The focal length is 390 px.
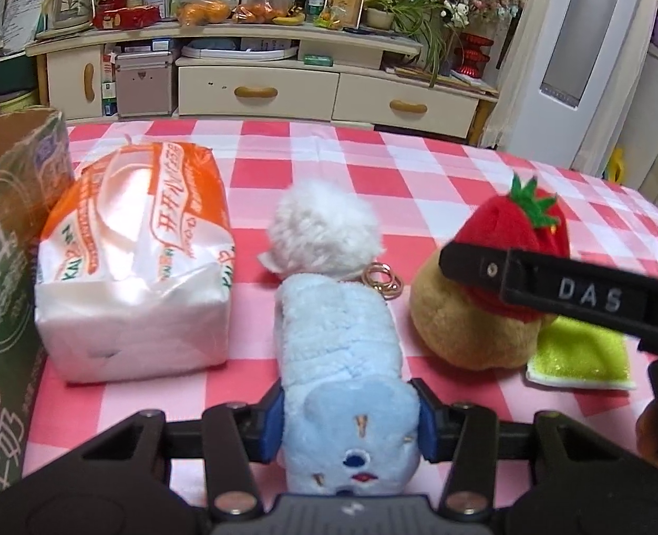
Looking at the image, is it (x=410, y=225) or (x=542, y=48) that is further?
(x=542, y=48)

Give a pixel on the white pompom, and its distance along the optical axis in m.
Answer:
(324,227), 0.199 m

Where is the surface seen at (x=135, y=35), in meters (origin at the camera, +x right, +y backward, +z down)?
(-0.599, -0.941, -0.716)

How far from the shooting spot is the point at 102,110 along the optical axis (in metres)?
1.091

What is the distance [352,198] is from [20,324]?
18.4 centimetres

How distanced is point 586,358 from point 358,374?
0.173 m

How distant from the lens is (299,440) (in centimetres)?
10.8

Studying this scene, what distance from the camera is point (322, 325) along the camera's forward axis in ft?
0.446

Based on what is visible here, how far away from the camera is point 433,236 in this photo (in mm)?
283

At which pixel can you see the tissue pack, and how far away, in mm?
(136, 259), 136 mm

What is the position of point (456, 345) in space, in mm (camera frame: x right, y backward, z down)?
(59, -174, 36)

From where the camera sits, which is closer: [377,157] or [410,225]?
[410,225]

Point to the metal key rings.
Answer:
[383, 280]

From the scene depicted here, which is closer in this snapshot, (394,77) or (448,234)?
(448,234)

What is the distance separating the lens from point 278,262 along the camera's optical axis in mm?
210

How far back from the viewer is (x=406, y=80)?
1.163m

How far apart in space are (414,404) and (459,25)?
4.562ft

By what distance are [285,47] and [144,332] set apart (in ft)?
3.953

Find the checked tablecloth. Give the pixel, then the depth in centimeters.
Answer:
(460, 180), 36.4 centimeters

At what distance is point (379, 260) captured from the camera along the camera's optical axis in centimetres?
25.2

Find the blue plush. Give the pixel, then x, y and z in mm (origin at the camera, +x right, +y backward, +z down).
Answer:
(341, 374), at (4, -119, 33)

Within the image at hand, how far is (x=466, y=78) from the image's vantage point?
1270 millimetres
